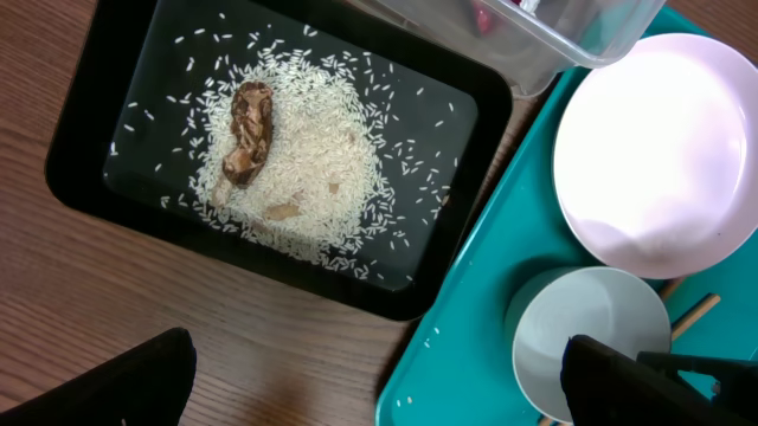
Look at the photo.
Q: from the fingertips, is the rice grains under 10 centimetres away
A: Nope
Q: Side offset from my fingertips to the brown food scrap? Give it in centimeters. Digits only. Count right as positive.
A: -9.0
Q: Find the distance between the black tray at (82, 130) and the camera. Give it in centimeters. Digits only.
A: 25.6
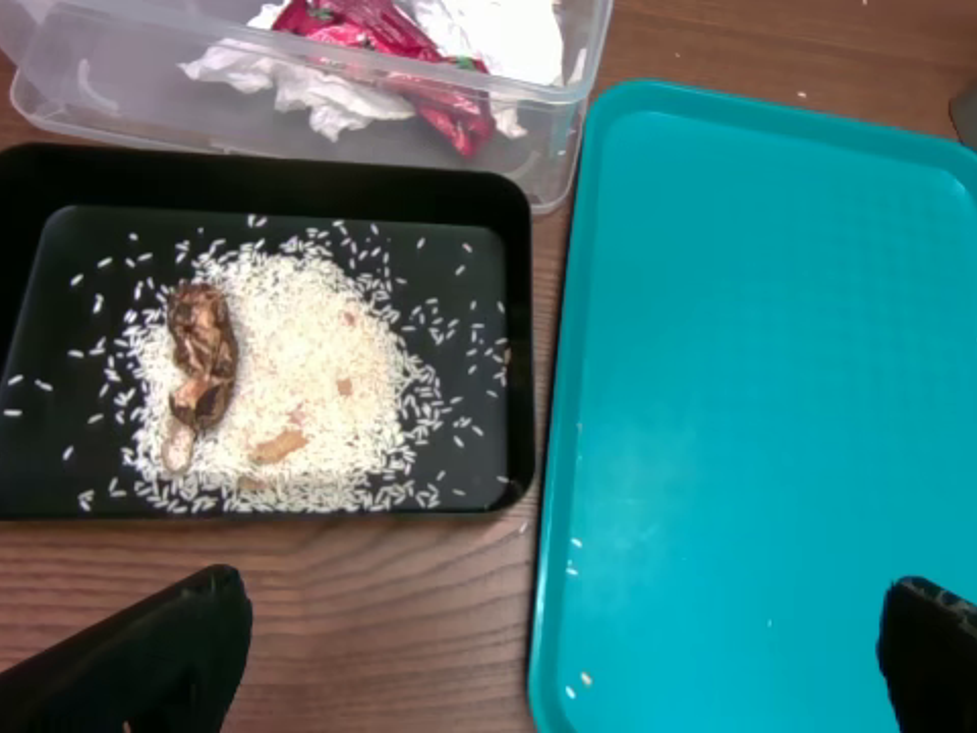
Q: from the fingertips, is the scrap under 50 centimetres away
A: Yep
